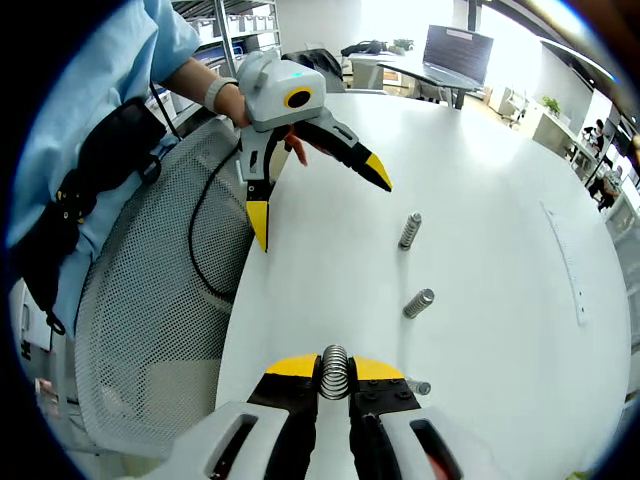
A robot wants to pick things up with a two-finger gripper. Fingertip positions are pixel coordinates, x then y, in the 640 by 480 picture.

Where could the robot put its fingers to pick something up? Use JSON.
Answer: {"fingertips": [[401, 303], [432, 306]]}

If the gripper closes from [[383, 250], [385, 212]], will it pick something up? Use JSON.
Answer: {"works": false, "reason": "misses"}

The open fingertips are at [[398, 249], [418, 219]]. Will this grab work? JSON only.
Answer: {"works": true}

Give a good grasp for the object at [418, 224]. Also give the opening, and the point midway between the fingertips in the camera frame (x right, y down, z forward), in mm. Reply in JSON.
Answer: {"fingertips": [[387, 226], [430, 241]], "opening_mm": 54, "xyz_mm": [91, -25, 233]}

